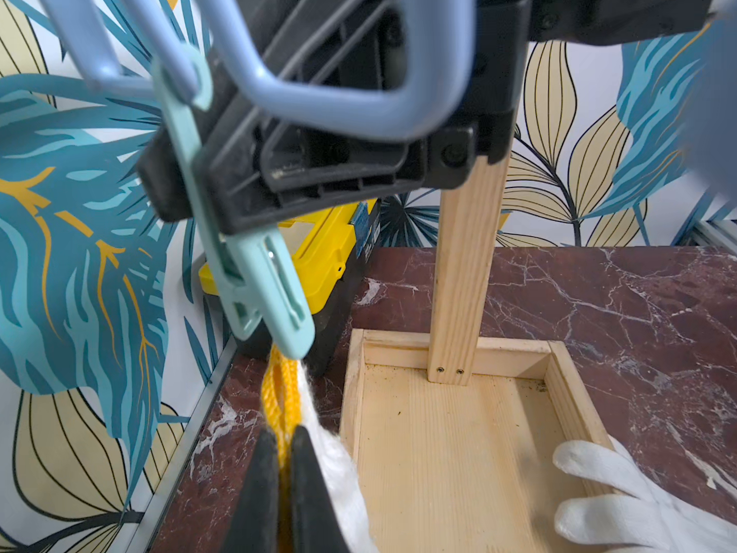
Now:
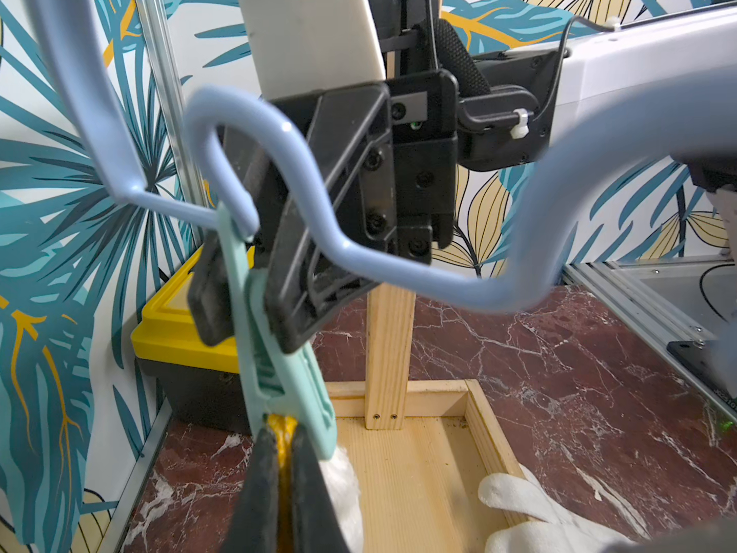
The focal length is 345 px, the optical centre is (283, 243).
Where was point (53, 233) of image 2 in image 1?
[128, 172]
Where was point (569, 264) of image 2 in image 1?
[705, 221]
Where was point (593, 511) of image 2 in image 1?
[703, 498]
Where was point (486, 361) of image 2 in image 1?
[578, 325]
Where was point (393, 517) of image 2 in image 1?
[452, 468]
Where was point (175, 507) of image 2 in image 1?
[238, 428]
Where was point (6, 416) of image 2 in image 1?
[95, 330]
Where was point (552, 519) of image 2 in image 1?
[645, 497]
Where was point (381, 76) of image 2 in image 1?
moved
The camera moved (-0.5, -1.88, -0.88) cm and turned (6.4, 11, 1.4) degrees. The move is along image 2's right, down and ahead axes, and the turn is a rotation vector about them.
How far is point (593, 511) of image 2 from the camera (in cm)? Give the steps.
In image 1: (703, 498)
Lens distortion: small, but non-square pixels can throw off triangulation
Depth ≈ 35.3 cm
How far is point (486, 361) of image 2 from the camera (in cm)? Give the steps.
In image 1: (578, 325)
Lens distortion: small, but non-square pixels can throw off triangulation
Depth ≈ 52.6 cm
